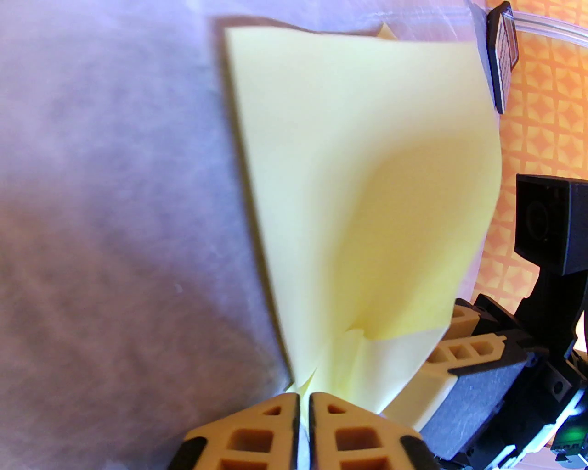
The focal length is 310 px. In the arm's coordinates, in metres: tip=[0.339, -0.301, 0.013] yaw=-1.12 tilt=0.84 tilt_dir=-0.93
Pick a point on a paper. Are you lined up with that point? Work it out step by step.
Paper: at (370, 139)
Where the gripper would land if lowered vertically: (274, 385)
Offset right in the picture ≈ 0.038 m
Offset up in the picture ≈ 0.076 m
Picture right, in the arm's axes = (cos(yaw), sin(yaw)) = (cos(-1.12), sin(-1.12)) = (0.436, -0.900)
Picture up, in the arm's axes = (-sin(yaw), cos(yaw)) = (0.900, 0.436)
Move = offset right * picture right + offset up * picture up = 0.038 * (0.436, -0.900) + 0.076 * (0.900, 0.436) = (0.085, -0.001) m
New position = tip + move = (0.339, -0.301) + (0.085, -0.001) = (0.424, -0.302) m
Distance to move = sqrt(0.085^2 + (-0.001)^2) = 0.085 m
Lined up (within 0.02 m)? 0.085 >= 0.02, so no
